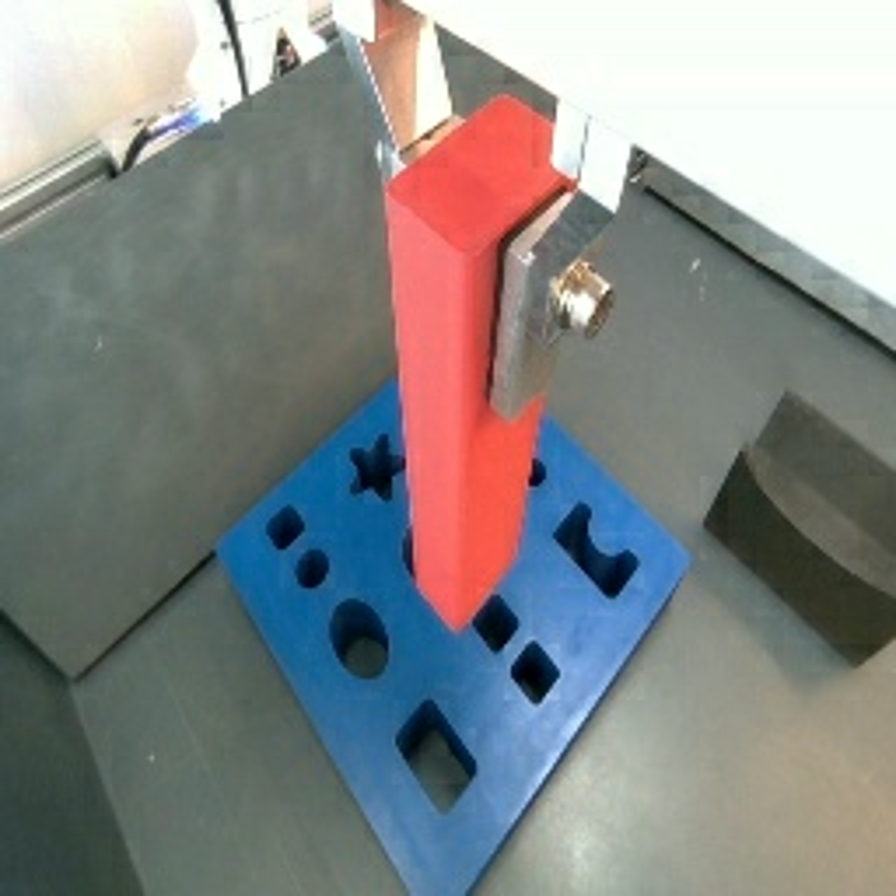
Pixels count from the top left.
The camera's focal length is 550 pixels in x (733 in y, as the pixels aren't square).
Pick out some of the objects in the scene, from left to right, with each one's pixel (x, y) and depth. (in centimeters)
blue shape sorting board: [439, 736], 35.9 cm
black curved block: [813, 512], 37.9 cm

